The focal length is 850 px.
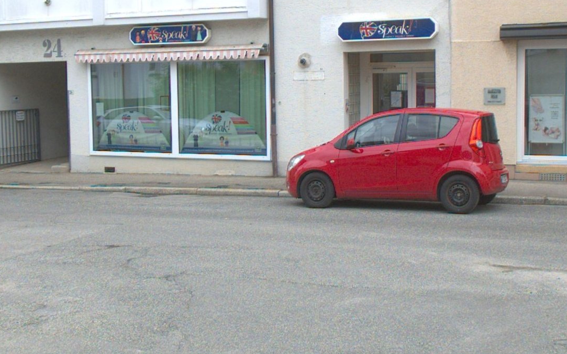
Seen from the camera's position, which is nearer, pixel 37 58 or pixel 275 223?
pixel 275 223

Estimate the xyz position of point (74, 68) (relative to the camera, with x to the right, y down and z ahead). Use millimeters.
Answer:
(-5024, -2492, 20122)

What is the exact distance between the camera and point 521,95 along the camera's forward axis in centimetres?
1620

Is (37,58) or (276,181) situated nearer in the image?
(276,181)

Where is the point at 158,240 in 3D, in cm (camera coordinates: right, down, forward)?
(-165, 80, 1120)

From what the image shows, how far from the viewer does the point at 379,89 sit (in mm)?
20130

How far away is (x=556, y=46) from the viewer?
625 inches

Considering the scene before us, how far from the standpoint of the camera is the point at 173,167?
63.6 feet

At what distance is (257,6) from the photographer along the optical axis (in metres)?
17.6

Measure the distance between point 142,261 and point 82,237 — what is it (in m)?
2.31

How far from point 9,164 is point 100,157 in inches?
135

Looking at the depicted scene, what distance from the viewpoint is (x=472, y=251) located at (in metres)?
9.89

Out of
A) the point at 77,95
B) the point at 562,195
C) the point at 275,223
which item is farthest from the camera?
the point at 77,95

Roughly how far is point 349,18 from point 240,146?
3647 mm

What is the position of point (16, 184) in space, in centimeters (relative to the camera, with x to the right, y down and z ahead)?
(-612, 16, 1918)

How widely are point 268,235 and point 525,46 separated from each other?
7.39m

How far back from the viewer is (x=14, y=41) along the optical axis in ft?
68.2

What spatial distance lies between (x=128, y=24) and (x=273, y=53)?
140 inches

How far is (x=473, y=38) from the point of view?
53.5 feet

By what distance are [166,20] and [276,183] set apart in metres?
4.39

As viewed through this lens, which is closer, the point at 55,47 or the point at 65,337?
the point at 65,337

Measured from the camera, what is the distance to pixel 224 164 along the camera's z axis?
61.6 ft

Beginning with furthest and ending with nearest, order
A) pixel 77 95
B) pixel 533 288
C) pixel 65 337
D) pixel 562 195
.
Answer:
pixel 77 95
pixel 562 195
pixel 533 288
pixel 65 337
